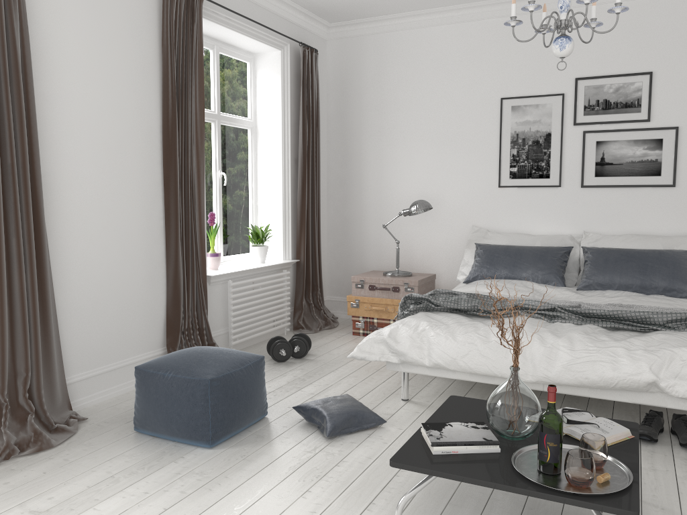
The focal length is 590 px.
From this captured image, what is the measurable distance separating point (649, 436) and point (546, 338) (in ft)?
2.24

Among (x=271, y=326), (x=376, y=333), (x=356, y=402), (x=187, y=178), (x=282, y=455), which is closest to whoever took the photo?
(x=282, y=455)

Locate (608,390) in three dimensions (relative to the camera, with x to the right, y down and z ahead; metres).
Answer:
(1.39, 0.70, 3.11)

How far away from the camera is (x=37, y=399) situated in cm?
310

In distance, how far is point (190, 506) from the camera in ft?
7.99

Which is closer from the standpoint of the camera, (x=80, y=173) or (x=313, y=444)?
(x=313, y=444)

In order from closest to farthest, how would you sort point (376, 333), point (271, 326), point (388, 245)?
point (376, 333) < point (271, 326) < point (388, 245)

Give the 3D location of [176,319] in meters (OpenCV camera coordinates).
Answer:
(-1.18, 0.44, 4.19)

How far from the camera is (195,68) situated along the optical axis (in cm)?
425

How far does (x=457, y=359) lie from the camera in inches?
133

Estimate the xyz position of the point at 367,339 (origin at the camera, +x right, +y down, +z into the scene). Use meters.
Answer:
(0.15, 0.50, 3.61)

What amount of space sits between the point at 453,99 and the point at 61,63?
3493 millimetres

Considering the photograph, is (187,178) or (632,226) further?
(632,226)

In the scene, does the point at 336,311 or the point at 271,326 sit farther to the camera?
the point at 336,311

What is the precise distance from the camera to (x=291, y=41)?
5537 mm

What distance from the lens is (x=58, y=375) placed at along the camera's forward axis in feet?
10.9

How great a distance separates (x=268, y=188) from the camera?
5637 mm

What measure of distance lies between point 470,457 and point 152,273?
2.66 m

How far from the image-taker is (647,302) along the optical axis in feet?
13.0

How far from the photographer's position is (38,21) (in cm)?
322

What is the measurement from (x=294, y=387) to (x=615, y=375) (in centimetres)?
198

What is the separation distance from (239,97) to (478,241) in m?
2.54

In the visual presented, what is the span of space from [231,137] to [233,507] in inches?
144
